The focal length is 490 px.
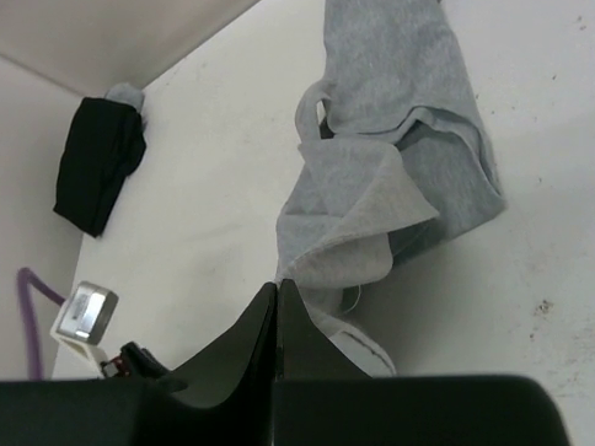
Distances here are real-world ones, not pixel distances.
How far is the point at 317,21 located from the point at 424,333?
1.180 ft

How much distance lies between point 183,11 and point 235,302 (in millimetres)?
458

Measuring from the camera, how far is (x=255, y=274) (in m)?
0.47

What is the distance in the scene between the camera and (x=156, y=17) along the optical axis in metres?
0.71

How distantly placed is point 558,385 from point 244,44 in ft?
1.73

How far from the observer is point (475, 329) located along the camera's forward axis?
302mm

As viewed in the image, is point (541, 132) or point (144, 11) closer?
point (541, 132)

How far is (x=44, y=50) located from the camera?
812 mm

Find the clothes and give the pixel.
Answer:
(394, 151)

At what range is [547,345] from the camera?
27.0 cm

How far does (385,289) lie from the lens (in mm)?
357

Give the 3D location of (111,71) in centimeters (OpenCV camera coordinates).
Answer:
(-33.1, -26.9, 85.7)

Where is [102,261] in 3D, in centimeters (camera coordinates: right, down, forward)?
(-29.5, 5.8, 72.8)

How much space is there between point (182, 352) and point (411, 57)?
368mm

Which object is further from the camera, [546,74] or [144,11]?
[144,11]

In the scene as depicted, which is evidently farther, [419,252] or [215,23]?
[215,23]

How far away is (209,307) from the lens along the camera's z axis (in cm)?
50.3

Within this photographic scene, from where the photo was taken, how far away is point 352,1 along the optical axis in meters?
0.48
